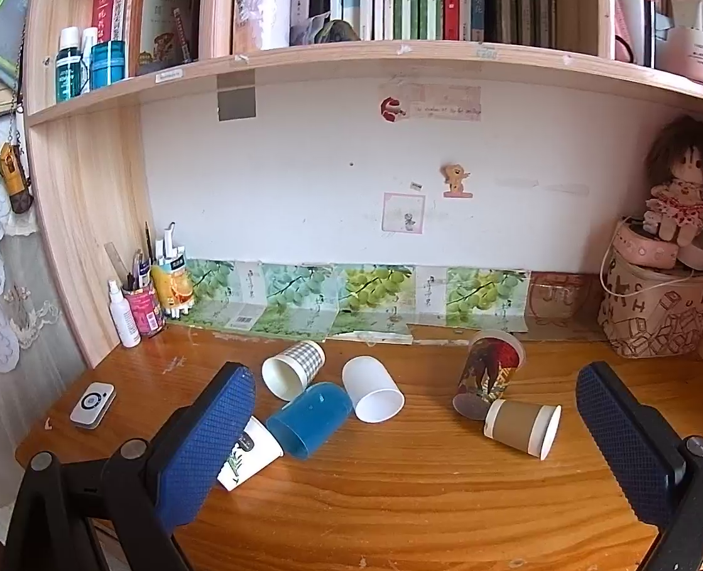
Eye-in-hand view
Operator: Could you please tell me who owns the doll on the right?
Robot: Can't tell from the photo
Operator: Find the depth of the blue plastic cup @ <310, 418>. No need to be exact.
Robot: around 0.45 metres
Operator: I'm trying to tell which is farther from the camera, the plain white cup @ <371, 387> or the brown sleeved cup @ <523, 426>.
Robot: the plain white cup
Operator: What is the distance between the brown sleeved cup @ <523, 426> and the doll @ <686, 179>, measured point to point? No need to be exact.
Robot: around 0.48 metres
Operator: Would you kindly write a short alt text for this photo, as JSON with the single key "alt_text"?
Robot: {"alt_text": "Several cups scattered on a wooden desk beneath a bookshelf, with dark gripper fingers on either side"}
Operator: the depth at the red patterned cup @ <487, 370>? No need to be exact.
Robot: around 0.48 metres
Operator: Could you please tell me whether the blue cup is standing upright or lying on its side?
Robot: Lying on its side
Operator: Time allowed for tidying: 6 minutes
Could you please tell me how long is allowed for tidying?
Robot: 6 minutes
